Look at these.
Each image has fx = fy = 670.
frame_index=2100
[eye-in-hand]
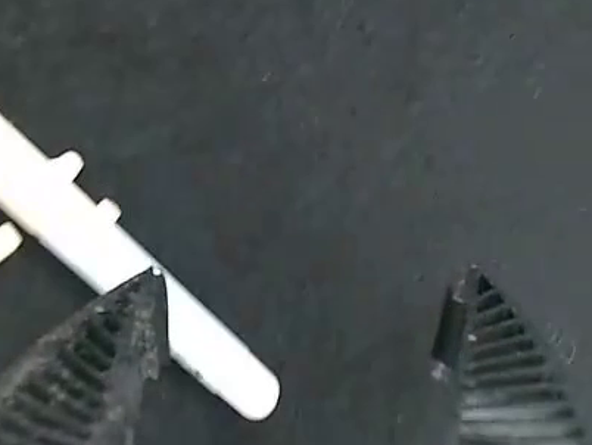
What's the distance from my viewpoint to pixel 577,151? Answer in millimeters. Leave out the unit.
234
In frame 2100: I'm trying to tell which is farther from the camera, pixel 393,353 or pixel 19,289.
pixel 393,353
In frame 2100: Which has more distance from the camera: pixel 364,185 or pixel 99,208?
pixel 364,185
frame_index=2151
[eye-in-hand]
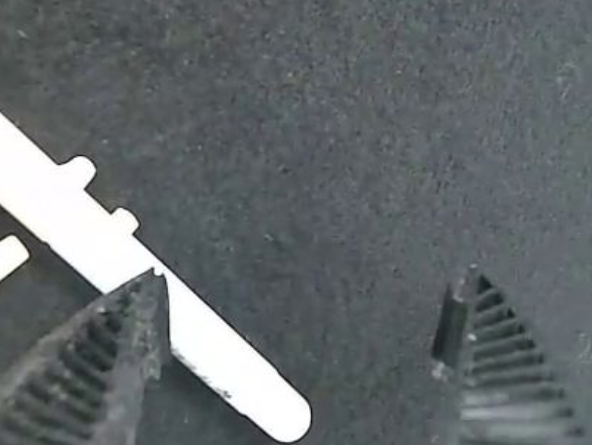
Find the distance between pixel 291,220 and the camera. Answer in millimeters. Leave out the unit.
168
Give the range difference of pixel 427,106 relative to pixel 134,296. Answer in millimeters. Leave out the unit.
67
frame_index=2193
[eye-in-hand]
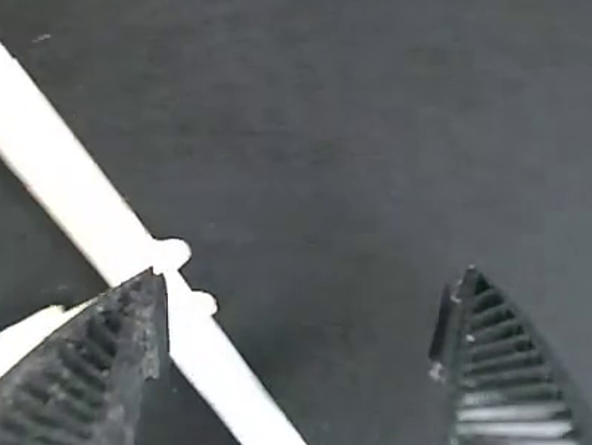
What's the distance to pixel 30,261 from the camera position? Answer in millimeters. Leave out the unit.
149
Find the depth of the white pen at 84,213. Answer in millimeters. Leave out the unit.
146
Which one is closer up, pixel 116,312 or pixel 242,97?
pixel 116,312
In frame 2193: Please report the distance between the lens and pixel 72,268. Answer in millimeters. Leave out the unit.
153
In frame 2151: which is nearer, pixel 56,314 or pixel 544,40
pixel 56,314
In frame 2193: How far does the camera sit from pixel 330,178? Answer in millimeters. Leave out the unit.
175
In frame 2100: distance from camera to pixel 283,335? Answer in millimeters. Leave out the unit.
186
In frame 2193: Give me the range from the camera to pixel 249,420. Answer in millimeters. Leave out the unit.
175
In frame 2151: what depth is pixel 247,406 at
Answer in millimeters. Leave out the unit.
158
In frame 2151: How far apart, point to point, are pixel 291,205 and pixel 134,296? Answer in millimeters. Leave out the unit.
58
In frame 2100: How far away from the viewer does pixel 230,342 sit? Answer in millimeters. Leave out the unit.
172
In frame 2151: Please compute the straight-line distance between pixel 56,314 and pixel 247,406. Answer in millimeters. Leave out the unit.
49
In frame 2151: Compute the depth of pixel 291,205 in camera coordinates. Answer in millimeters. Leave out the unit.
168
